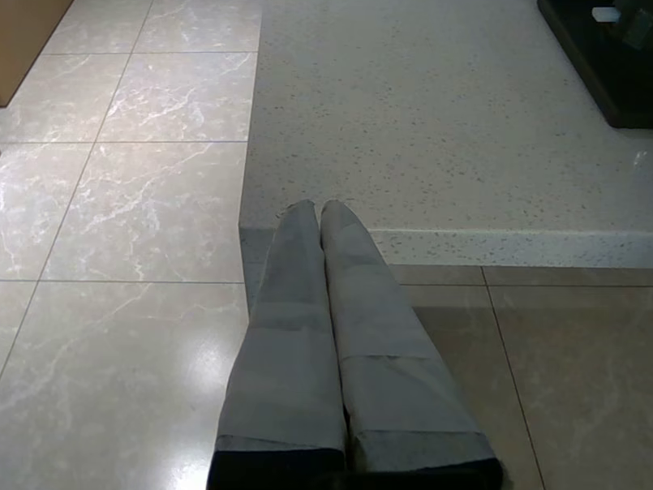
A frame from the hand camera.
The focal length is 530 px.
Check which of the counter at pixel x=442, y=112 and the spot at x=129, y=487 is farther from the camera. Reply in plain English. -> The spot at x=129, y=487 is the more distant one.
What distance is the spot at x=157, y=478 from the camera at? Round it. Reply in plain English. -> Estimated at 1.03m.
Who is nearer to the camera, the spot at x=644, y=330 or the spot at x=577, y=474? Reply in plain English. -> The spot at x=577, y=474 sits closer.
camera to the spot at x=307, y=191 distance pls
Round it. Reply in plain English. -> The camera is 0.40m from the spot at x=307, y=191.
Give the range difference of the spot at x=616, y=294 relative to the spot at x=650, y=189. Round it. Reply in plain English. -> The spot at x=616, y=294 is 0.98m farther back.
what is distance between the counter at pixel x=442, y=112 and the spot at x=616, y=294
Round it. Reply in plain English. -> About 1.15m apart.
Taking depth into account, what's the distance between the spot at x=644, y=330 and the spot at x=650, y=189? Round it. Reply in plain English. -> Somewhere around 1.08m.
